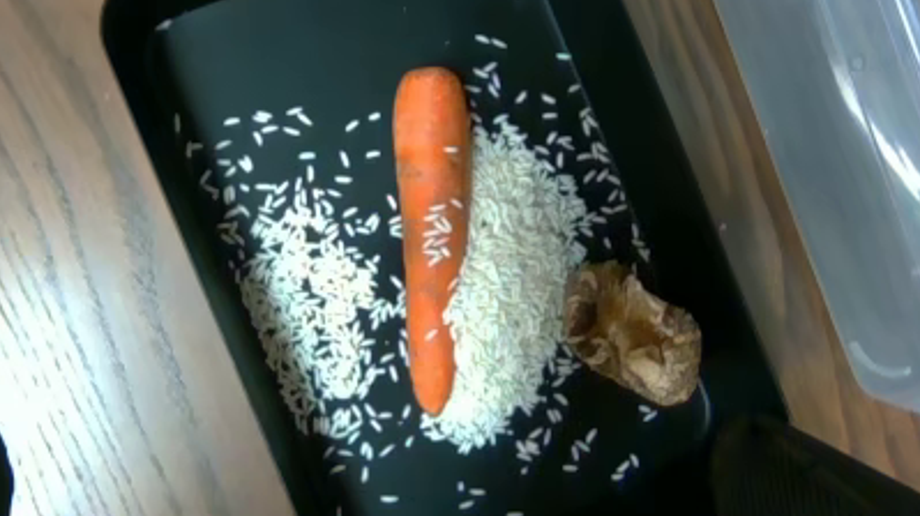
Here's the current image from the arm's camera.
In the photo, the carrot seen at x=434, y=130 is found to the right of the gripper.
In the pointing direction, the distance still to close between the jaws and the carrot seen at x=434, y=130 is 20.0 centimetres.
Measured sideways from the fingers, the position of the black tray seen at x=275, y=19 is 3.7 centimetres to the left.
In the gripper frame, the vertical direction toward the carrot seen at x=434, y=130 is down.
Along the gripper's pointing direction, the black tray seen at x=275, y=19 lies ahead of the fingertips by 23.7 centimetres.
